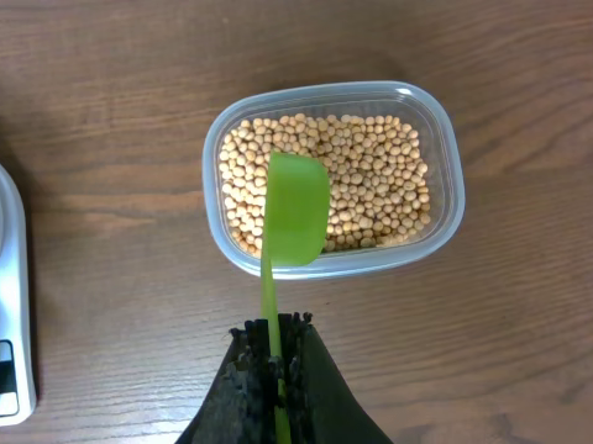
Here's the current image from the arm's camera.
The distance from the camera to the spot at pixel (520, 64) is 35 cm.
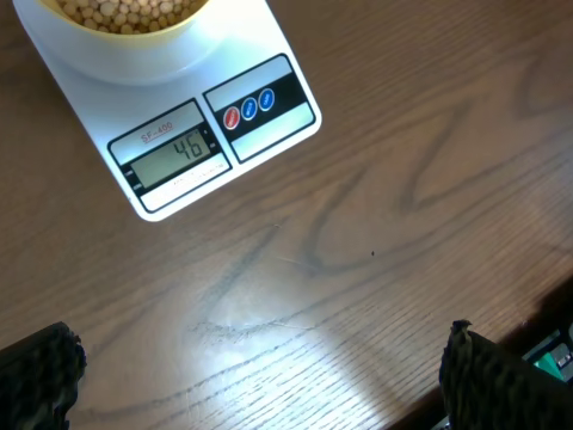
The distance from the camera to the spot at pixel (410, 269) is 33 cm.
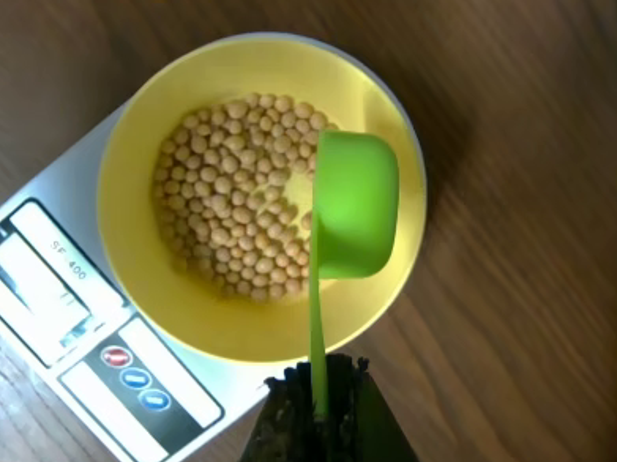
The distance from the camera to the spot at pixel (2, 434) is 27 cm.
